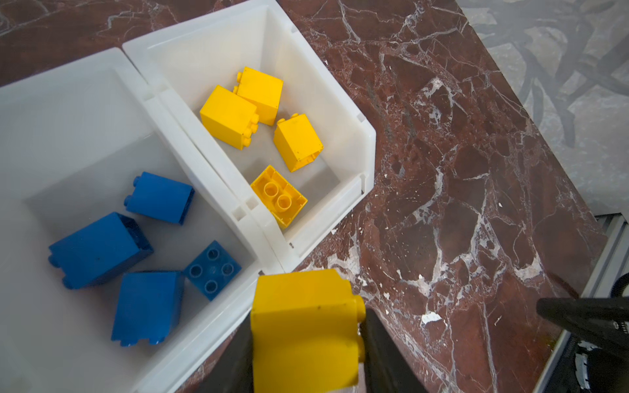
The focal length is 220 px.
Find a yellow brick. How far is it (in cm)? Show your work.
Location: (258, 87)
Endpoints: (234, 88), (279, 103)
Size in pixels = √((279 − 234)² + (103 − 88)²) = 47 px
Physical size ≈ 4.4 cm
Distance from the camera = focal length × physical size ÷ size in pixels = 220 × 4.4 ÷ 47 = 20.6 cm
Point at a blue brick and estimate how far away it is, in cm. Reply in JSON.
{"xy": [151, 291], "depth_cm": 15.0}
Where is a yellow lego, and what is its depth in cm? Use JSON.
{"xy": [230, 118], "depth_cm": 19.6}
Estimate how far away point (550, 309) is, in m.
0.150
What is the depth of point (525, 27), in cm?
41.9
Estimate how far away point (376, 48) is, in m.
0.325
